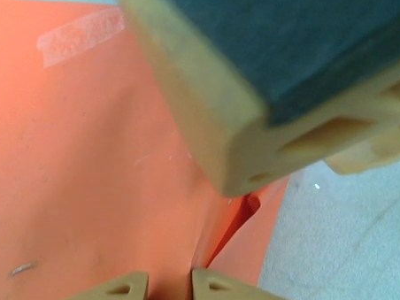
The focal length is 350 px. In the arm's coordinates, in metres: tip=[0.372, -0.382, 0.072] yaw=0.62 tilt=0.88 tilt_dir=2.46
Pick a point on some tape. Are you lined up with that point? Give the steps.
Tape: pixel (82, 34)
Going straight down, the gripper lands at: (170, 282)
Error right in the image ≈ -0.050 m
Error up in the image ≈ 0.113 m
Image right, in the arm's axes = (cos(yaw), sin(yaw)) = (cos(0.62), sin(0.62)) = (0.814, 0.581)
Image up, in the arm's axes = (-sin(yaw), cos(yaw)) = (-0.581, 0.814)
Move = error right * image right + error up * image up = -0.050 * (0.814, 0.581) + 0.113 * (-0.581, 0.814) = (-0.106, 0.063) m
Goal = tip + move = (0.372, -0.382) + (-0.106, 0.063) = (0.266, -0.319) m
Distance to move = sqrt((-0.106)^2 + 0.063^2) = 0.123 m
Lined up (within 0.02 m)? 0.123 >= 0.02, so no
